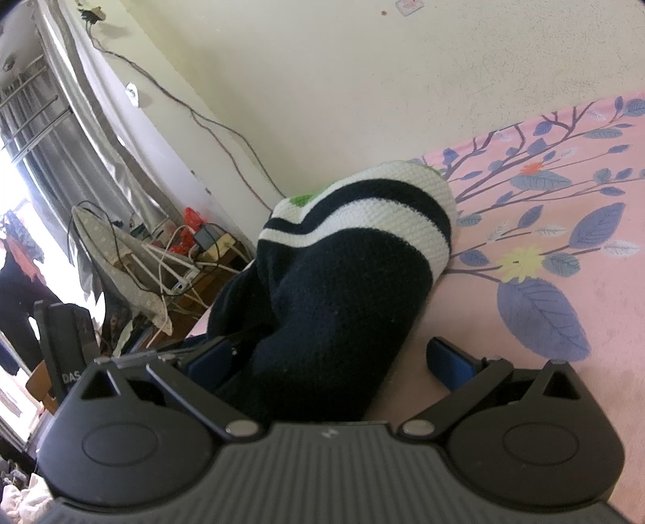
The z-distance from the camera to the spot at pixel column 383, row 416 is 142 millimeters.
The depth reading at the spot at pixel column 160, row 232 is 832 millimeters.
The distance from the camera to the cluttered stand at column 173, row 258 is 699 millimeters.
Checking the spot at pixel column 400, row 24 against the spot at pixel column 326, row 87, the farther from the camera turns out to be the spot at pixel column 326, row 87.
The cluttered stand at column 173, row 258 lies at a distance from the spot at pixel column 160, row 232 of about 208 millimeters.
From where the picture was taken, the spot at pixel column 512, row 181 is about 223 millimeters away.
